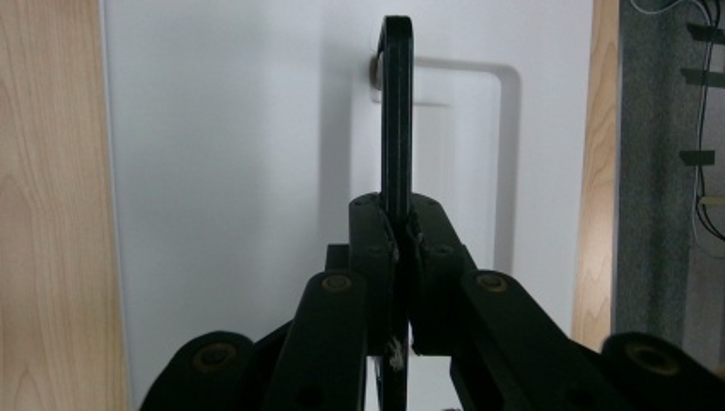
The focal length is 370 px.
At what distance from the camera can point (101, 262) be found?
9.82 inches

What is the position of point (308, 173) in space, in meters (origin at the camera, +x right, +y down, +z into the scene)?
(-0.039, -0.023, 0.276)

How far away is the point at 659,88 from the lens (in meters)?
1.098

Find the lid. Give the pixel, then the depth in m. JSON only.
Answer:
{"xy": [240, 172], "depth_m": 0.265}

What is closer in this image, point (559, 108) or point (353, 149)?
point (353, 149)

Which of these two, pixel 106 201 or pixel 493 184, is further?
pixel 493 184

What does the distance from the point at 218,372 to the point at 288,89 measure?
0.791 feet

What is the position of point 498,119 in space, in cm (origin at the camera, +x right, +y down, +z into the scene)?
(11.2, -7.0, 30.3)

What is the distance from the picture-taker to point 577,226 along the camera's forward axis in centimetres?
33.0

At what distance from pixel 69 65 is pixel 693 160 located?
1.525 metres

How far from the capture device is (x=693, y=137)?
1.142m

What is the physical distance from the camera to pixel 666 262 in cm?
115.5

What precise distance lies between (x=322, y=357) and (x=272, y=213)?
226 millimetres

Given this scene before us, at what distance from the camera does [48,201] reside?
240 mm

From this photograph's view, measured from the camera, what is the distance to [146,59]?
0.813 ft

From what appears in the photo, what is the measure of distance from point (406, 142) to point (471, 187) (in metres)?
0.226

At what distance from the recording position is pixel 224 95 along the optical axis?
259 mm
